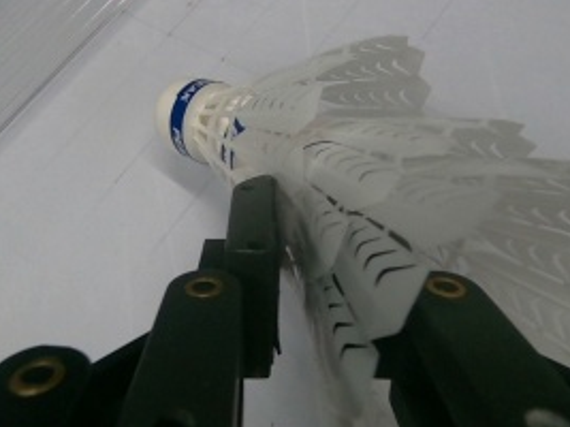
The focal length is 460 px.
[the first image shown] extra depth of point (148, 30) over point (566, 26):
3.4 cm.
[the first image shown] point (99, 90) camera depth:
17.8 cm.
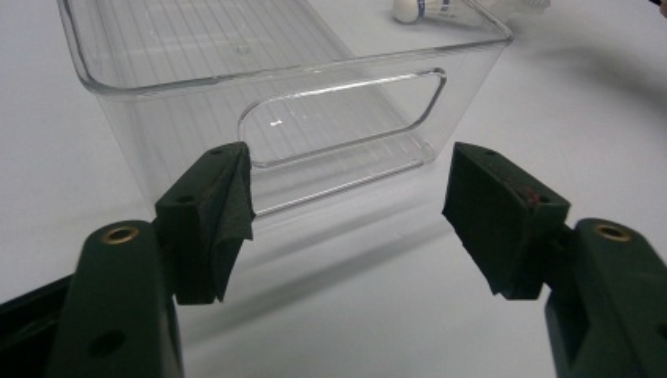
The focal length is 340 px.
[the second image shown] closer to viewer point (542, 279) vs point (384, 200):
Point (542, 279).
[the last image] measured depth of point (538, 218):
7.4 cm.
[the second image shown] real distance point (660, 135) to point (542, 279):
28.7 cm.
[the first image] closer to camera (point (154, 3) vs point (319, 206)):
Point (319, 206).
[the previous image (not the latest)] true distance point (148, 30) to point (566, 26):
15.2 cm.
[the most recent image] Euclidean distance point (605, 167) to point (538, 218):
20.7 cm.
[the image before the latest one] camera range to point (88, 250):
15.0 cm.
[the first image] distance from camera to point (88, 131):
17.1 cm.
